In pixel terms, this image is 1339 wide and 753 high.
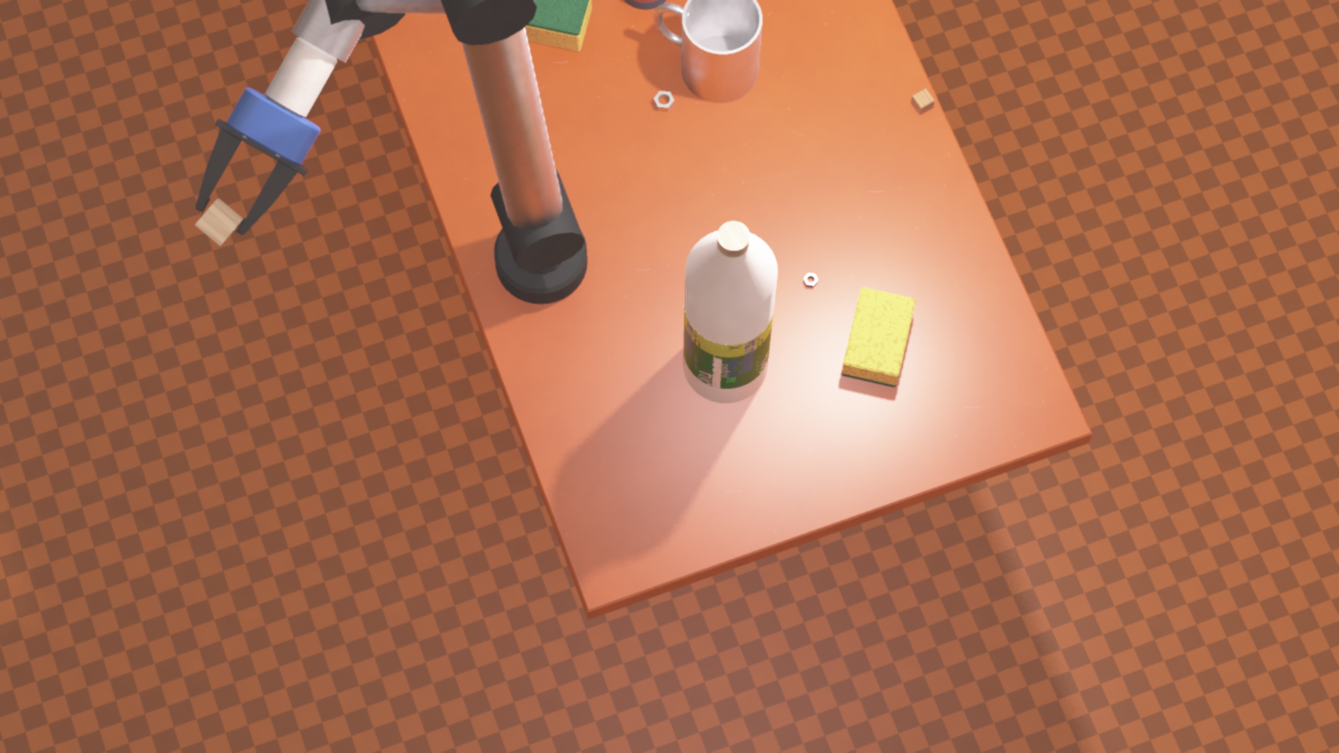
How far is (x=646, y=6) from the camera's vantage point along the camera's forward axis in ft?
9.443

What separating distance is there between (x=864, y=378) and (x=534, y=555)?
0.895 m

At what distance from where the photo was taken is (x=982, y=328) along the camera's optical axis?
9.005ft

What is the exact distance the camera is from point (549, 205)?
2593 millimetres

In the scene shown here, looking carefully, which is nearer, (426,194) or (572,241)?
(572,241)

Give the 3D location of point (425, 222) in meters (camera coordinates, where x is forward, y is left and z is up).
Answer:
(3.676, 0.341, 0.215)

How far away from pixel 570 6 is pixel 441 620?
3.173 ft

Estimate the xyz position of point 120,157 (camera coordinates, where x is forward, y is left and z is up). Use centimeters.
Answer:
(371.1, 77.2, 30.9)

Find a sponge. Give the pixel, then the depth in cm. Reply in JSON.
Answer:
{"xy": [878, 337], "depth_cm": 270.3}

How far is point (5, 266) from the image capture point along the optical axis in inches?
143.58

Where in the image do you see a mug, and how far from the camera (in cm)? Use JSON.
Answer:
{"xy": [716, 46], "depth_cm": 286.5}

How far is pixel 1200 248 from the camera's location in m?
3.666

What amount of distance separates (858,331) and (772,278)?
0.756 feet

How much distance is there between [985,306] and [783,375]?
0.226 metres

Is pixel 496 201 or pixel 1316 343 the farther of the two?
pixel 1316 343

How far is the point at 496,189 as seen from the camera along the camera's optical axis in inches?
104.60

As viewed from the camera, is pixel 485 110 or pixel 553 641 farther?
pixel 553 641

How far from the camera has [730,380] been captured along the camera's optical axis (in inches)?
104.50

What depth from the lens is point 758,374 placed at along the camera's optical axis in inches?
105.34
